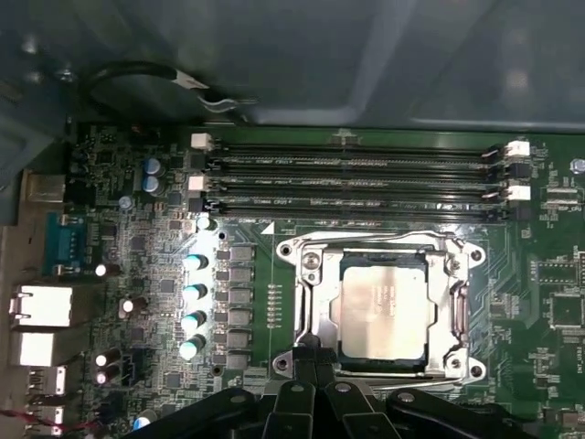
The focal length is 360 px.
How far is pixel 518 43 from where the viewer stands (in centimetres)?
11.2

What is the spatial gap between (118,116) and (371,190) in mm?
124

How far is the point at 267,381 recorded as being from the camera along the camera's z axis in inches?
7.01

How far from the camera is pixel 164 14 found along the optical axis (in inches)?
4.23

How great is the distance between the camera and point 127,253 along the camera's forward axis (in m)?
0.184

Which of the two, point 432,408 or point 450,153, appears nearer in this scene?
point 432,408

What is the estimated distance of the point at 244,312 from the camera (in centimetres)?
17.5

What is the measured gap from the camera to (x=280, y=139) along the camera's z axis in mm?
186

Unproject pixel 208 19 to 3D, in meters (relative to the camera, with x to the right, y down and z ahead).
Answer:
(-0.025, -0.062, 0.109)

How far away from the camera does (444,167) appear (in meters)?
0.182

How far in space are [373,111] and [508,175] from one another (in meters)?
0.071

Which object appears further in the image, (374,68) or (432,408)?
(374,68)

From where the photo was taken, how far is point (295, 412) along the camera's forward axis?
9.5cm

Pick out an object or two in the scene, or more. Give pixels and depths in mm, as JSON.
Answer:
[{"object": "motherboard socket", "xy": [311, 306], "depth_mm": 176}, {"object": "cpu", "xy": [385, 314], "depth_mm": 172}]

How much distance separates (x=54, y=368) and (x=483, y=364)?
20.4cm

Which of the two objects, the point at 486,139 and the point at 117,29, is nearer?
the point at 117,29

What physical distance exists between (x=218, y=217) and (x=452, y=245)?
4.63 inches

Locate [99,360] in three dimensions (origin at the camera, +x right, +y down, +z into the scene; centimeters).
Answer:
(-9.1, 6.4, 16.9)
